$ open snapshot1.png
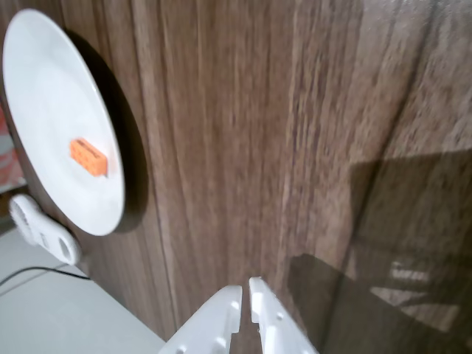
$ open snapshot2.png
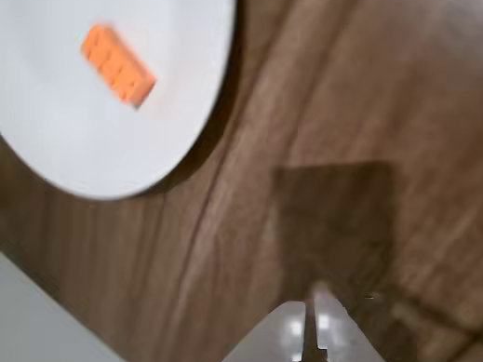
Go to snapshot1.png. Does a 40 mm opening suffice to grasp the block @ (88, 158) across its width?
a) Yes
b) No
a
